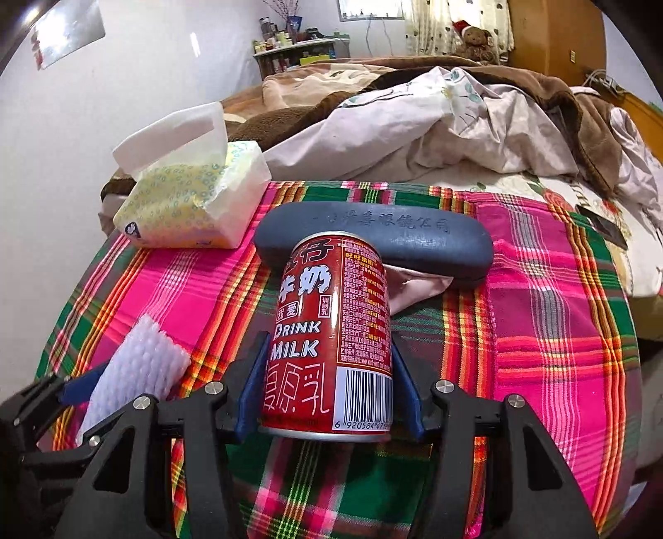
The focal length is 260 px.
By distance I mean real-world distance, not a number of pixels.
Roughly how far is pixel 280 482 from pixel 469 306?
0.447 feet

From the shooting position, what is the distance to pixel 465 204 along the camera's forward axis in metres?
0.174

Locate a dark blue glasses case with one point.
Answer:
(373, 240)

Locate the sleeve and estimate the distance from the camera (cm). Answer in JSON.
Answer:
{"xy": [136, 365], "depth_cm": 10.6}

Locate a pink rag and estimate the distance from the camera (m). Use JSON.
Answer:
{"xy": [414, 286], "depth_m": 0.129}

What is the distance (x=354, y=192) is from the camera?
0.660 ft

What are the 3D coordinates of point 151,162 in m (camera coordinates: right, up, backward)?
(-0.147, 0.096, -0.166)

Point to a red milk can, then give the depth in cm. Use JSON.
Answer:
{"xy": [331, 331], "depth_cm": 8.4}

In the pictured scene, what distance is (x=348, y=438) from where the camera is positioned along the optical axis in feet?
0.216

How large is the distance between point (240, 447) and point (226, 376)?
0.181ft

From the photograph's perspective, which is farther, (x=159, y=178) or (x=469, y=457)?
(x=159, y=178)

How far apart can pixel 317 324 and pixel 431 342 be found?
70 millimetres

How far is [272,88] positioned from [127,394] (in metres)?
0.795

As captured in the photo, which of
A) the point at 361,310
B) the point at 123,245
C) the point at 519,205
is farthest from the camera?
the point at 123,245

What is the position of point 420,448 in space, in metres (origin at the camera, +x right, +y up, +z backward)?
(0.044, -0.079, -0.092)

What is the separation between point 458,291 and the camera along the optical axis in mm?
135

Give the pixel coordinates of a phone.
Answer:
(601, 228)

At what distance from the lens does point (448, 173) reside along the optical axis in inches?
15.42

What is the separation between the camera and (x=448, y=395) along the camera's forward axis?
69mm

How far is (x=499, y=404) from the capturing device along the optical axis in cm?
6.5

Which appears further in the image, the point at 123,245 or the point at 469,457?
the point at 123,245

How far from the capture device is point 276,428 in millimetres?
71
